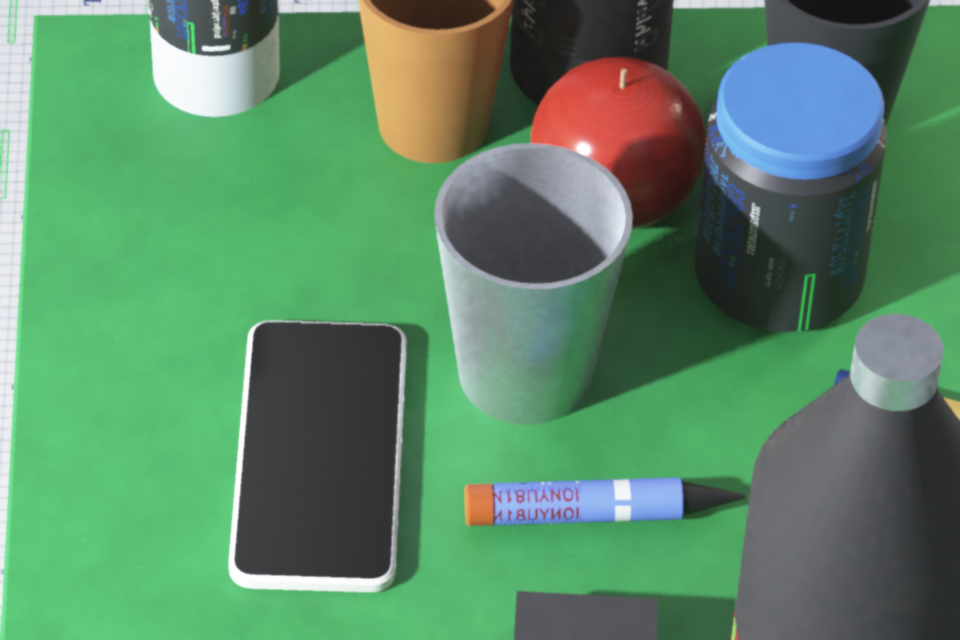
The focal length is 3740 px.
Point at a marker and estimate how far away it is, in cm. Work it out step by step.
Position in the image: (589, 501)
Edge pixels: (604, 480), (605, 521)
Size in the image = sqrt((605 - 604)**2 + (521 - 480)**2) = 41 px
True size ~ 1.8 cm
Depth = focal length * true size / size in the image = 3740 * 1.8 / 41 = 164.2 cm
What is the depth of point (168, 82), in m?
1.759
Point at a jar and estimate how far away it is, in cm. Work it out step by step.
Position in the image: (790, 187)
Edge pixels: (769, 330), (809, 44)
Size in the image = sqrt((809 - 769)**2 + (330 - 44)**2) = 289 px
True size ~ 13.1 cm
Depth = focal length * true size / size in the image = 3740 * 13.1 / 289 = 169.5 cm
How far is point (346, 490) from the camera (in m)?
1.608
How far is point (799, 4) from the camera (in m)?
1.759
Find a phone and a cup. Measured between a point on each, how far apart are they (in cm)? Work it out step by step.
Phone: at (319, 457), depth ~ 161.9 cm
Cup: at (533, 240), depth ~ 164.5 cm
Difference in the image plane ~ 13.3 cm
Depth difference = 164.5 - 161.9 = 2.6 cm
Total distance = sqrt(difference in the image plane**2 + depth difference**2) = sqrt(13.3**2 + 2.6**2) = 13.6 cm
